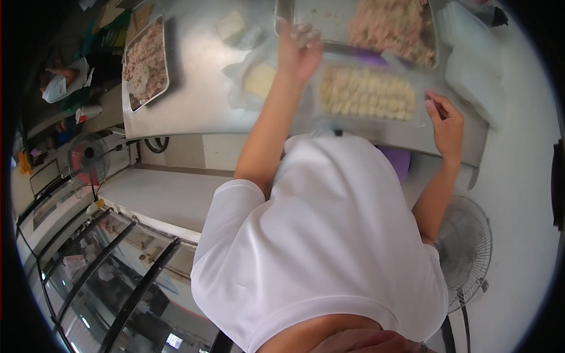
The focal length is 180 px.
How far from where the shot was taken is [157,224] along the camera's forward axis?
0.908 meters

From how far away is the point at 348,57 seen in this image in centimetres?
40.9

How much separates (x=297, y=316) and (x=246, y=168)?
11.60 inches

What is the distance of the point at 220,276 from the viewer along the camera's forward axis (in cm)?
17.8

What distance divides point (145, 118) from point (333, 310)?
0.955m

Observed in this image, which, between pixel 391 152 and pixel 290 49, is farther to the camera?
pixel 391 152

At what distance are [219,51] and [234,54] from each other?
0.065 metres

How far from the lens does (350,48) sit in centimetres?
39.6

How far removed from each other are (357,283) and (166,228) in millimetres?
1101

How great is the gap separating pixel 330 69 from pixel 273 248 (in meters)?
0.482

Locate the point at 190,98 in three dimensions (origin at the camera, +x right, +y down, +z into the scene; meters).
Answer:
(-0.376, -0.327, 0.553)

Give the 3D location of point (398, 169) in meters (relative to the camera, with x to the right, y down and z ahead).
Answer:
(0.704, -0.101, 1.021)

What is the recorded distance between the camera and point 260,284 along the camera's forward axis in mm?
169

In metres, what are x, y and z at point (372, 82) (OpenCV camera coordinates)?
(0.235, -0.290, 0.414)

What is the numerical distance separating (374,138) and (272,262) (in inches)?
20.15

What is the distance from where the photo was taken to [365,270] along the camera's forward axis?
16.5cm

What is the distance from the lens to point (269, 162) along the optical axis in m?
0.369

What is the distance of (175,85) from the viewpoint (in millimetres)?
526

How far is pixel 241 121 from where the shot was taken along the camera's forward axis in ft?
1.906
